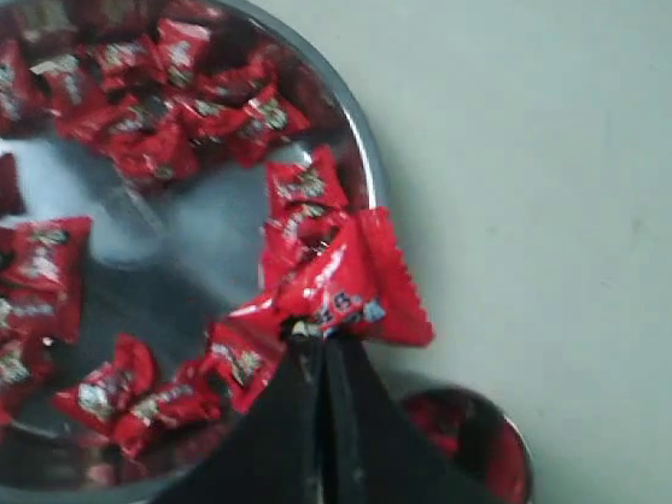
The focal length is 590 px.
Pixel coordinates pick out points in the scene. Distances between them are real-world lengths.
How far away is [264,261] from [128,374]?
0.249ft

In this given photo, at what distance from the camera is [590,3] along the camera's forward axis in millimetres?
340

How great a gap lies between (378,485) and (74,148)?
0.255 meters

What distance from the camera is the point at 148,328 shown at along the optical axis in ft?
0.877

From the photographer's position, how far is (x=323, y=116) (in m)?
0.277

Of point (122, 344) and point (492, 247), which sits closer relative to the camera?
point (122, 344)

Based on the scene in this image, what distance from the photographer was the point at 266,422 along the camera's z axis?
8.5 cm

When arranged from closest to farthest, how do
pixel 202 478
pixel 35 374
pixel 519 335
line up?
pixel 202 478
pixel 35 374
pixel 519 335

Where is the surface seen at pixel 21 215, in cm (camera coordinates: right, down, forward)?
(-14.1, -1.7, 26.7)

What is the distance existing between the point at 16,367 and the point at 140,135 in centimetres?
11.2

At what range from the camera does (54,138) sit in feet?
0.908

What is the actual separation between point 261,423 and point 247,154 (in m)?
0.216

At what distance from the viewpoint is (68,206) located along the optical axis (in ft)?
0.891

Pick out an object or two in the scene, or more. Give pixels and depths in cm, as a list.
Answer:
- small steel cup (512, 461): 21.5 cm
- steel bowl (361, 136): 26.5 cm

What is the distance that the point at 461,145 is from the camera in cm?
31.2

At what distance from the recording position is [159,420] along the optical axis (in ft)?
0.804

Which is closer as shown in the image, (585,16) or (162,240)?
(162,240)

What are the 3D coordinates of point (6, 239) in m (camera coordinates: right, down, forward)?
(-0.142, -0.006, 0.256)
